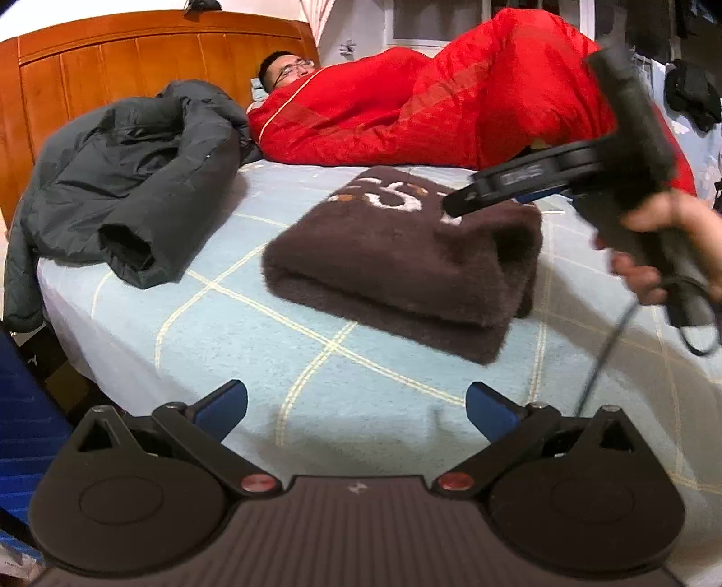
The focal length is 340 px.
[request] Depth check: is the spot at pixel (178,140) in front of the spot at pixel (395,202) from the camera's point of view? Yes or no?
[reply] No
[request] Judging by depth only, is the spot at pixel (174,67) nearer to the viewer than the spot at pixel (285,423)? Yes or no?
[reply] No
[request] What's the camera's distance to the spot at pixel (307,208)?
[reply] 49.0 cm
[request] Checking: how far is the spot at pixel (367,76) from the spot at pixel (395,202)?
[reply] 59.0 cm
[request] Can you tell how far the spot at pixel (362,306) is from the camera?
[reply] 27.0 cm
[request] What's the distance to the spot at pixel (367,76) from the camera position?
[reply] 69.9 cm
